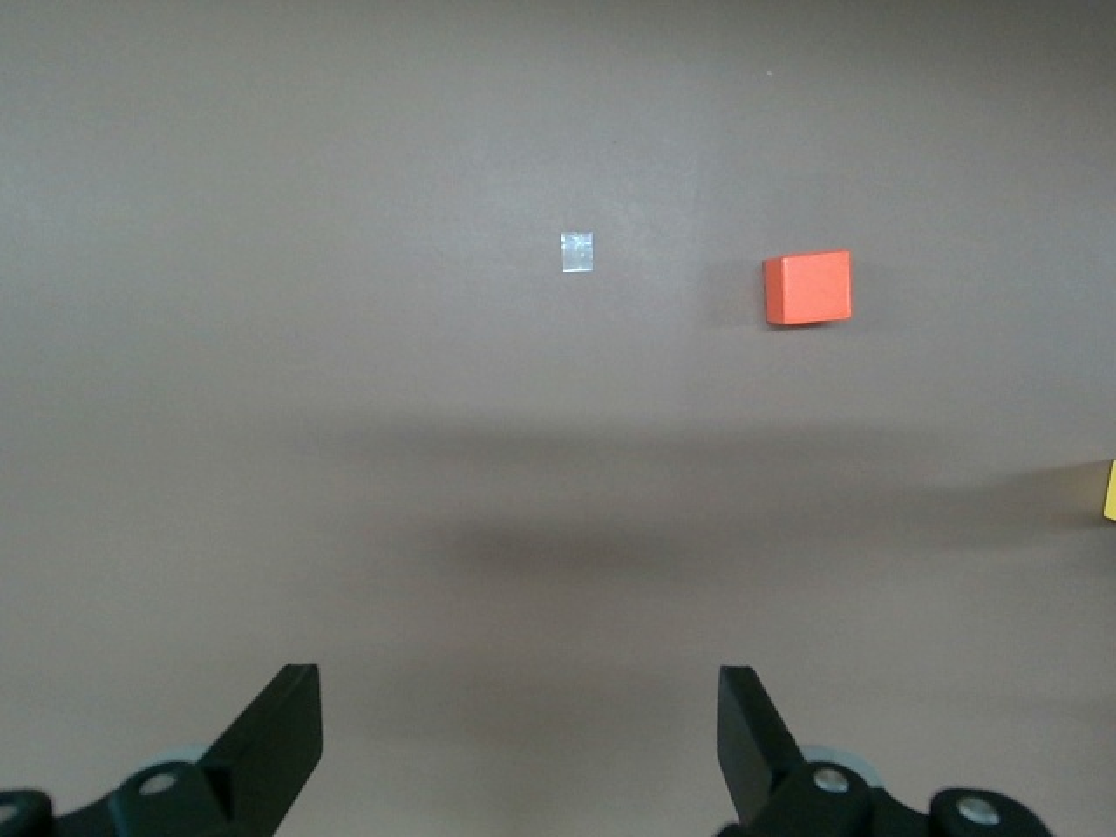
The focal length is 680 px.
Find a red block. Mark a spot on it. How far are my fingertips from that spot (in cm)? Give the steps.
Where the fingertips would meet: at (521, 681), depth ≈ 16.4 cm
Red block: at (808, 286), depth ≈ 48.1 cm
Ahead = object depth - fingertip depth = 48.1 - 16.4 = 31.7 cm
Right of the fingertips ≈ 18.5 cm
Down from the fingertips ≈ -16.2 cm
Distance = √(ahead² + right² + down²) = √(31.7² + 18.5² + (-16.2)²) = 40.1 cm
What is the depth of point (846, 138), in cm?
50.2
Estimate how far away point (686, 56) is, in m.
0.493
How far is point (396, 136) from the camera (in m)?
0.507
